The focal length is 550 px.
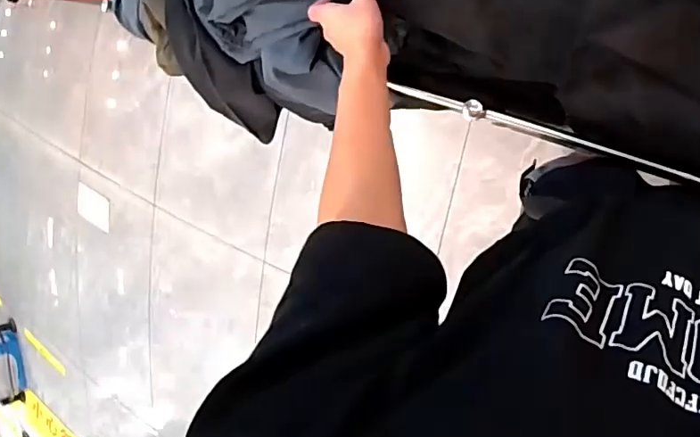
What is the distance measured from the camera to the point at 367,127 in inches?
19.01

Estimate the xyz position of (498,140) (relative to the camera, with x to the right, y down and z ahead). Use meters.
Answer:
(0.381, -0.200, 1.365)

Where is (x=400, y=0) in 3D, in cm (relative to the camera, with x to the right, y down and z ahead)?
(5.3, -25.4, 60.8)

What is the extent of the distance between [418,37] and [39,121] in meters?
2.50

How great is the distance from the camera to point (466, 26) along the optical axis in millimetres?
585

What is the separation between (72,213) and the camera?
7.703 ft

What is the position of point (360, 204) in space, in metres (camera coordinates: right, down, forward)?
(0.009, -0.012, 0.454)

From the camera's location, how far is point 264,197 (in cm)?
180.4

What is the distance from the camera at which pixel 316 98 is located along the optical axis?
670 mm

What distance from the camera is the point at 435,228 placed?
5.071 ft

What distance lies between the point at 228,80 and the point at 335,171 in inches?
13.71

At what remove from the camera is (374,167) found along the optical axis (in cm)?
47.4

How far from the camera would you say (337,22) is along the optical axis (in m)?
0.56

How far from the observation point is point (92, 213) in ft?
7.40
